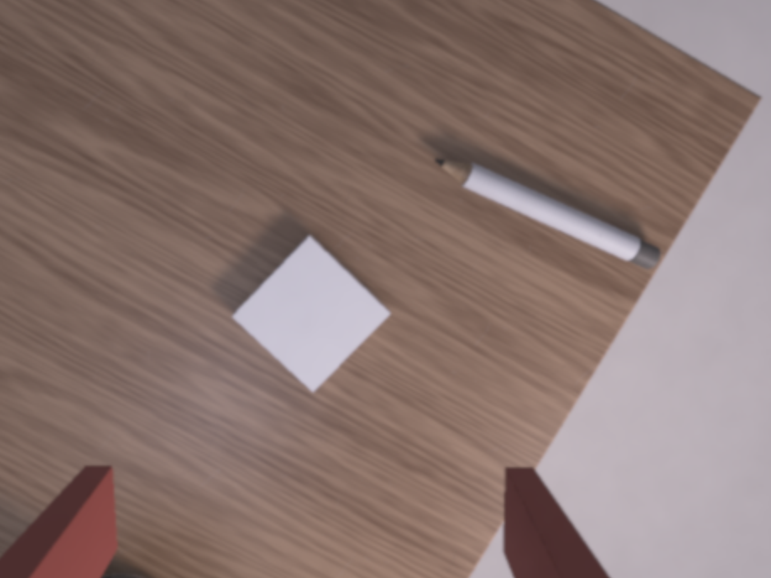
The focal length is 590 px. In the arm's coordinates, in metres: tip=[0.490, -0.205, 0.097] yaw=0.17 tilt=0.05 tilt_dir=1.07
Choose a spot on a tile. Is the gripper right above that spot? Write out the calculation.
Tile: pixel (311, 313)
Spot straight below the gripper: (319, 329)
Error right in the picture ≈ -0.005 m
Error up in the picture ≈ 0.009 m
Picture right, in the arm's axes = (cos(yaw), sin(yaw)) = (cos(0.17), sin(0.17)) = (0.986, 0.169)
Picture up, in the arm's axes = (-sin(yaw), cos(yaw)) = (-0.169, 0.986)
Move = error right × picture right + error up × picture up = -0.005 × (0.986, 0.169) + 0.009 × (-0.169, 0.986) = (-0.006, 0.008) m
Goal = tip + move = (0.490, -0.205) + (-0.006, 0.008) = (0.484, -0.197) m
Distance to move = √((-0.006)² + 0.008²) = 0.010 m
Lined up (within 0.02 m)? 0.010 < 0.02, so yes
